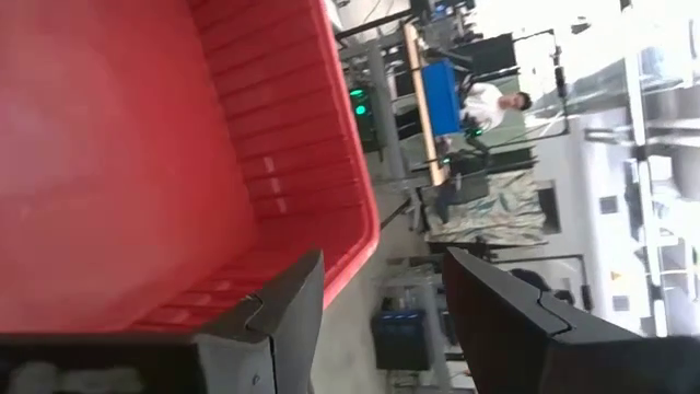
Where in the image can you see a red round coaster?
I don't see any red round coaster in this image.
At which pixel can you see any table, and how far away, in metres?
(422, 101), 2.73 m
Depth of the spot at pixel (672, 268) from the viewer? Answer in a sentence.
In this image, the depth of the spot at pixel (672, 268) is roughly 3.26 m.
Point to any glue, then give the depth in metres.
I don't see any glue in this image.
